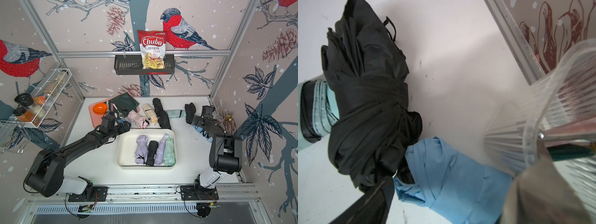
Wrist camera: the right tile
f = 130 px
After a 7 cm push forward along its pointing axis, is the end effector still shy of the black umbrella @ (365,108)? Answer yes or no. No.
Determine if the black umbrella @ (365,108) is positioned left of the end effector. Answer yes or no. Yes.
